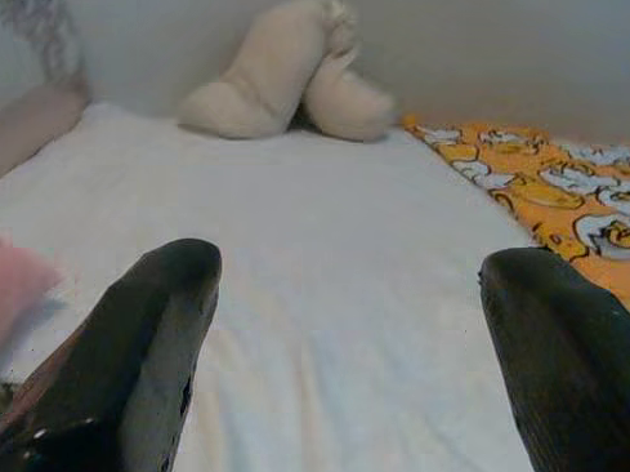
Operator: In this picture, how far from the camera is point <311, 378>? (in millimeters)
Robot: Roughly 429 mm
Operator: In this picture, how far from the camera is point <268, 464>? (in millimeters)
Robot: Roughly 347 mm
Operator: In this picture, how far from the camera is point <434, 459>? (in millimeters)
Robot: Roughly 363 mm
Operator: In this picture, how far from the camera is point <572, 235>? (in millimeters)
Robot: Roughly 747 mm
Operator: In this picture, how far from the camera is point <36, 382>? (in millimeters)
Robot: Roughly 63 mm
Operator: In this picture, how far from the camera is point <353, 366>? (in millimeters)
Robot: Roughly 448 mm
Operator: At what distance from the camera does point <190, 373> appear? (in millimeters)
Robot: Roughly 90 mm
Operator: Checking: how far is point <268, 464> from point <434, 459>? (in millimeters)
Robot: Roughly 114 mm
